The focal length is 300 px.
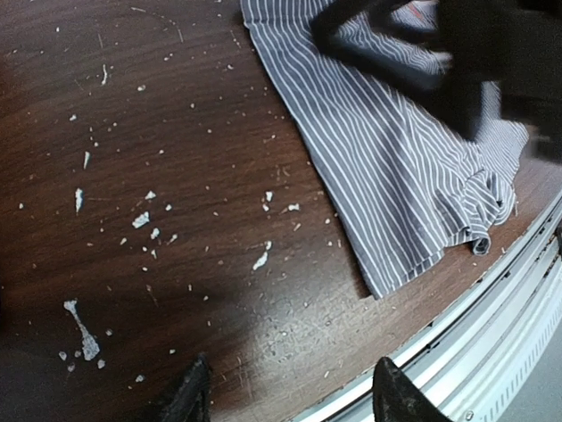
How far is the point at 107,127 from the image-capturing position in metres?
0.147

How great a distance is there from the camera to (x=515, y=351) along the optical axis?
0.222 metres

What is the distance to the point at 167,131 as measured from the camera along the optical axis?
15.8 centimetres

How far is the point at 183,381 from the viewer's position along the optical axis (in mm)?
73

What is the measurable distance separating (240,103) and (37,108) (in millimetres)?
129

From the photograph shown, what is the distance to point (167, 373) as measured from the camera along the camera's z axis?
131 millimetres

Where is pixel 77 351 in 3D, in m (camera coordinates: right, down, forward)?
(-0.104, 0.070, 0.117)

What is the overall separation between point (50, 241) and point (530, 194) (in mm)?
472

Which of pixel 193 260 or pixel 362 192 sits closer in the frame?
pixel 193 260

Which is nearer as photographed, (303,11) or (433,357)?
(433,357)

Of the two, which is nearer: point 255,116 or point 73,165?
point 73,165

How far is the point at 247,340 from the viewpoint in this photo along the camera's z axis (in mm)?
149

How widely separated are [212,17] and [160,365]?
0.227 metres

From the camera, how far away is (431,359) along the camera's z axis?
0.628 ft

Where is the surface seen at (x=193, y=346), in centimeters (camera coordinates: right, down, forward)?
(-4.5, 6.9, 13.9)

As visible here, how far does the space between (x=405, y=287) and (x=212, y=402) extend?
143 mm

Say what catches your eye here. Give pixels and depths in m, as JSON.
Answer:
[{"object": "metal rail", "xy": [494, 326], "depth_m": 0.219}]

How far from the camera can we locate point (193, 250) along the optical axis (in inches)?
5.90
